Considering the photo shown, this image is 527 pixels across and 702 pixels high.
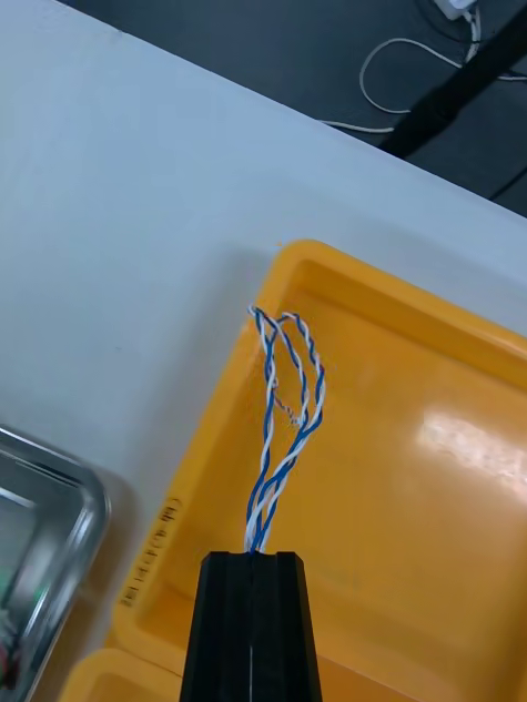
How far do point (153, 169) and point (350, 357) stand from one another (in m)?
0.236

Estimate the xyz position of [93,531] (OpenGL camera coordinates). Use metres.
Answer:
(-0.127, -0.135, -0.322)

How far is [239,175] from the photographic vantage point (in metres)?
0.382

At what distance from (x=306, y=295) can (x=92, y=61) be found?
0.933 ft

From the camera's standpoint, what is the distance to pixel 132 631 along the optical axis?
0.928 ft

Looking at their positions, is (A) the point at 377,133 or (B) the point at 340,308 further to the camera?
(A) the point at 377,133

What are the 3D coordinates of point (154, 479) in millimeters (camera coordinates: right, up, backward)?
(-89, -105, -356)

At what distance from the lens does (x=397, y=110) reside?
3.838 feet

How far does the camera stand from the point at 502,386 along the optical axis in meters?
0.375

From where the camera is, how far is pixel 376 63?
3.865 feet

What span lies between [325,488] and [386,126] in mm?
1103

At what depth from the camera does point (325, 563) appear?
0.355 m

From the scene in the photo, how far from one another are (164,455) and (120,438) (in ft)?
0.128

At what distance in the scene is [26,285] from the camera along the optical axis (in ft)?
1.197

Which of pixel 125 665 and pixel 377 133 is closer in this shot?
pixel 125 665

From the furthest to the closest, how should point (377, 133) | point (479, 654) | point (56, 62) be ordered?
1. point (377, 133)
2. point (56, 62)
3. point (479, 654)

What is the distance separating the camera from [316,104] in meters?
1.154

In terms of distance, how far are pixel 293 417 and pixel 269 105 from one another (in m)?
0.276

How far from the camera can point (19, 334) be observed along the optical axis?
1.183 ft

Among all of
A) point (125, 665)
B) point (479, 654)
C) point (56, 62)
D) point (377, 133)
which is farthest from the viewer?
point (377, 133)

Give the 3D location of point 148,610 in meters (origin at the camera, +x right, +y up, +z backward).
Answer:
(-0.082, -0.184, -0.305)

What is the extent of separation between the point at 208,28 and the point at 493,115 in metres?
0.807

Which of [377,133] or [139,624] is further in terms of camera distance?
[377,133]
